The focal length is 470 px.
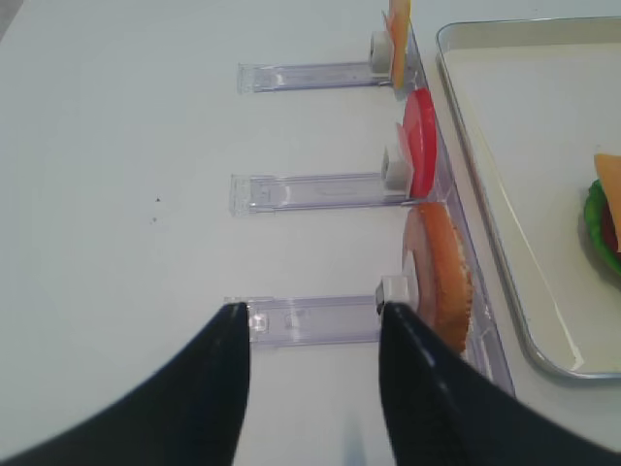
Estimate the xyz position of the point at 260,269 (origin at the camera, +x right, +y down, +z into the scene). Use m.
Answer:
(-0.038, 0.043, 0.355)

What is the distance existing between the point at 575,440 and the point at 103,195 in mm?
400

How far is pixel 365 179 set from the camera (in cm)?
40.4

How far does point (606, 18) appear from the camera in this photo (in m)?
0.50

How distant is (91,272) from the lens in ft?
1.17

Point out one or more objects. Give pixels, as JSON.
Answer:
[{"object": "clear plastic holder", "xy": [310, 321]}]

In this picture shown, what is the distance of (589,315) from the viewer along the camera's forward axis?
330 millimetres

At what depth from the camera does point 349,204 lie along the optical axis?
38.9 cm

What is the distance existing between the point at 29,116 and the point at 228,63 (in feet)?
0.66

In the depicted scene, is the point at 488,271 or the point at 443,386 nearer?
the point at 443,386

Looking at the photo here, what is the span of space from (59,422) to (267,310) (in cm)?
14.4

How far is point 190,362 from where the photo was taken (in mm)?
86

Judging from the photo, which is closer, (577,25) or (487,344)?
(487,344)

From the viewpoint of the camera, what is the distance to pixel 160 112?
1.515 feet

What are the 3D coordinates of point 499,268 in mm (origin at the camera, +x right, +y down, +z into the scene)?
(138, 41, 351)

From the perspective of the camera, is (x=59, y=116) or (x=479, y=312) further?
(x=59, y=116)

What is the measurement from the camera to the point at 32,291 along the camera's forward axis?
0.35 metres

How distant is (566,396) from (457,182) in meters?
0.18
